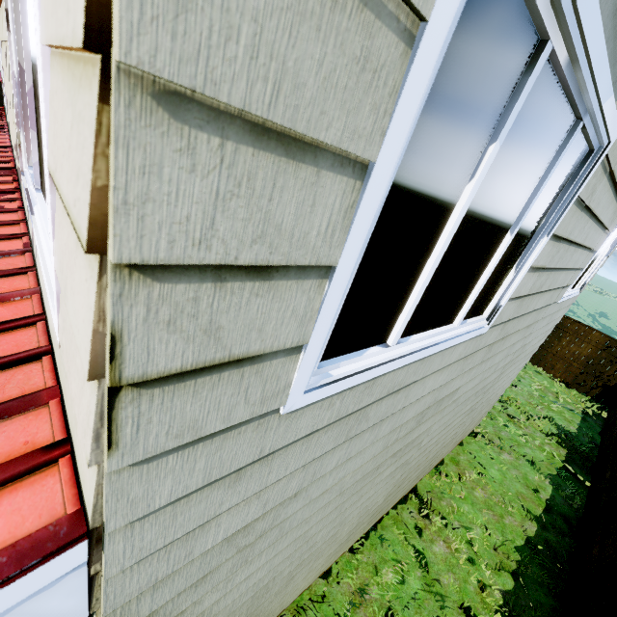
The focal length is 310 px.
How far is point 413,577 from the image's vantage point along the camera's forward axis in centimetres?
450

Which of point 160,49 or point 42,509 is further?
point 42,509

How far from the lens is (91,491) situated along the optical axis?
0.75 metres

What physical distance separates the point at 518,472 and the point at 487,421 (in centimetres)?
153

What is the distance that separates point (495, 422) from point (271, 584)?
8288 millimetres

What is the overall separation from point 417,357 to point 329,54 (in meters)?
1.42

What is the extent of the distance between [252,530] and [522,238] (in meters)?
2.20

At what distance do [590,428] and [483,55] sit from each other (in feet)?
43.5

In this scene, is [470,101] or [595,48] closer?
[470,101]

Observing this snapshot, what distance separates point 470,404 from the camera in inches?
172

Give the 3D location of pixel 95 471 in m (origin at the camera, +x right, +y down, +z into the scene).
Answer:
(-0.48, 0.37, 0.70)

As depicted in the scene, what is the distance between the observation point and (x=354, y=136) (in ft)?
2.00

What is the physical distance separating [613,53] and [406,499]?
6.29 m

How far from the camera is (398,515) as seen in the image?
524cm

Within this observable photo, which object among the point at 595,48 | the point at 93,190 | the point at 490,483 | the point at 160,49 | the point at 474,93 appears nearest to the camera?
the point at 160,49

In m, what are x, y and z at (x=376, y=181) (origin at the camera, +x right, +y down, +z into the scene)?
(0.16, -0.29, 0.72)

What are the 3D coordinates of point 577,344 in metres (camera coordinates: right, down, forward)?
(10.52, 1.41, 12.05)

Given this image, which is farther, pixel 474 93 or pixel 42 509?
pixel 474 93

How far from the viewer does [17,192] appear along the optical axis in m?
2.41

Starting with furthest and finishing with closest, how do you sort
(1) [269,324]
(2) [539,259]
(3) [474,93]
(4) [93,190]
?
(2) [539,259] → (3) [474,93] → (1) [269,324] → (4) [93,190]

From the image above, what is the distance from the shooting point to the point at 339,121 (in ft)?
1.88

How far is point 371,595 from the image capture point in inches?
159

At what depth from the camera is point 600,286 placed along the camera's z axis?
5631 centimetres
